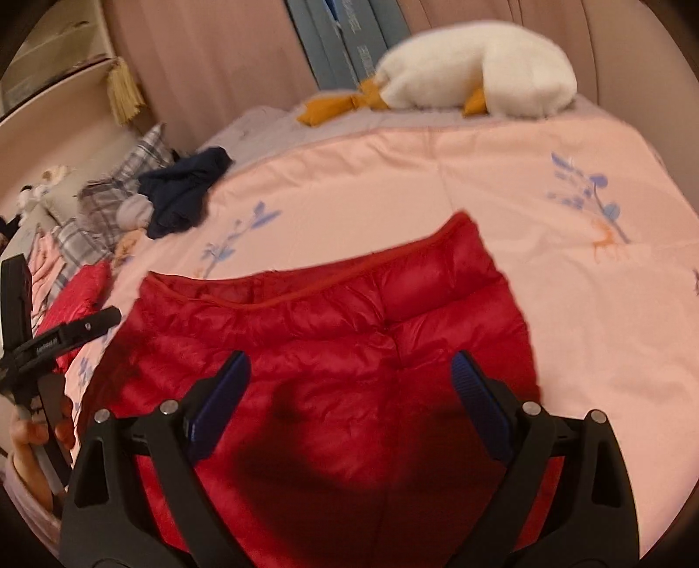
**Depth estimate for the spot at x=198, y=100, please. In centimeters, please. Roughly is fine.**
103 cm.

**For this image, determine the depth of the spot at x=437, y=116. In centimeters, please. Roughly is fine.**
45 cm.

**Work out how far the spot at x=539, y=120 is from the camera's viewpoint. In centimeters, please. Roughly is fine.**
34 cm.

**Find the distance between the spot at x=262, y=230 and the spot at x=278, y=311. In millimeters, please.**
289 mm.

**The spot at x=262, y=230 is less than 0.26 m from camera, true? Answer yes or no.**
No.

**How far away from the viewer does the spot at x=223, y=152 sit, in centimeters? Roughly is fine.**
62 cm.

